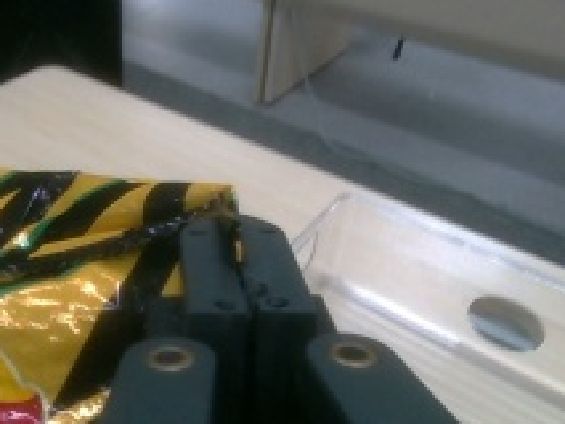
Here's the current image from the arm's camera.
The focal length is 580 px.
<question>How distant is the surface at (561, 292) from the surface at (518, 38)? (Unit: meters)</question>
<answer>1.17</answer>
<question>Of the surface at (359, 250) and the surface at (518, 38), which one is farther from the camera?</question>
<answer>surface at (518, 38)</answer>
<question>Where along the depth axis is the surface at (385, 377), counting from the camera? (Unit: meters)</question>
<answer>0.07</answer>
<question>I'd like the distance from the camera to the surface at (561, 292). (Unit: meters)</question>
<answer>0.46</answer>
<question>In the actual world, the surface at (452, 197) is how far from the surface at (359, 250)? (Unit: meters)</question>
<answer>1.23</answer>
<question>Could you estimate how far the surface at (6, 9) is from the camera? (Unit: meters)</question>
<answer>1.39</answer>
<question>What is the distance between the camera and the surface at (452, 197)? (Unit: meters)</question>
<answer>1.64</answer>
